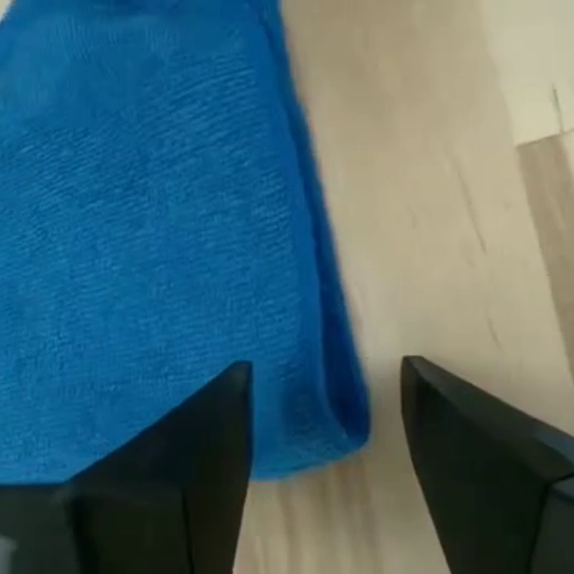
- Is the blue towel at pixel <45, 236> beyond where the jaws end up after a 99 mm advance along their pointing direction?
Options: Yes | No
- No
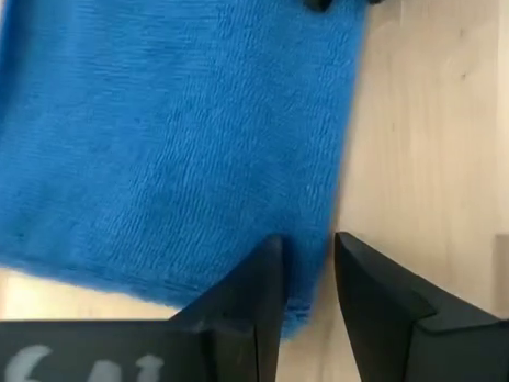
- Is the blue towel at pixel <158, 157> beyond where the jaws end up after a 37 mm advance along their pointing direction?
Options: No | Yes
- No
